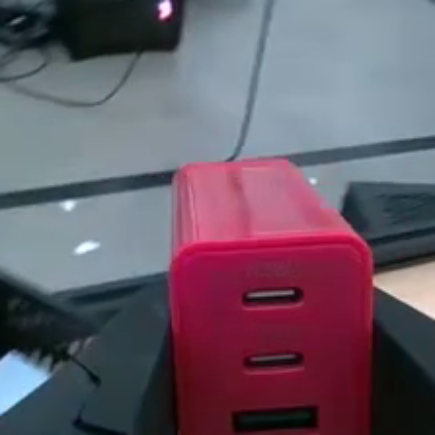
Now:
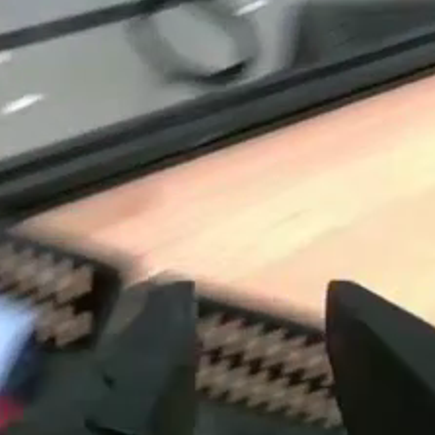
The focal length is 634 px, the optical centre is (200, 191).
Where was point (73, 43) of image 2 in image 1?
[138, 199]
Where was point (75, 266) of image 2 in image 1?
hidden
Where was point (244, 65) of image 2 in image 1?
hidden
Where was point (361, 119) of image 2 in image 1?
[394, 286]
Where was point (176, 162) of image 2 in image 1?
hidden
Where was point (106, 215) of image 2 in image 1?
hidden
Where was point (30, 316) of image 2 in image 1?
hidden
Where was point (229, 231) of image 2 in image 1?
hidden
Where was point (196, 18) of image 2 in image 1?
hidden
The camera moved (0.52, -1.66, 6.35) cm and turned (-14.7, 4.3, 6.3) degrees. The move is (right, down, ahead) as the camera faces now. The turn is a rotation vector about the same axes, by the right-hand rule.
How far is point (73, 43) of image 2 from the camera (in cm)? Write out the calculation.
In image 1: (138, 199)
Lens distortion: small
Corrected for the turn = (138, 199) rotated by (14.7, -4.3, -6.3) degrees = (79, 43)
Disparity in x = 79 - 73 = 6 px, too small to triangulate
Estimated depth ≈ 161.4 cm
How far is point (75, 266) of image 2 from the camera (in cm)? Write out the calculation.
In image 1: hidden, so can't triangulate
Estimated depth ≈ 20.3 cm
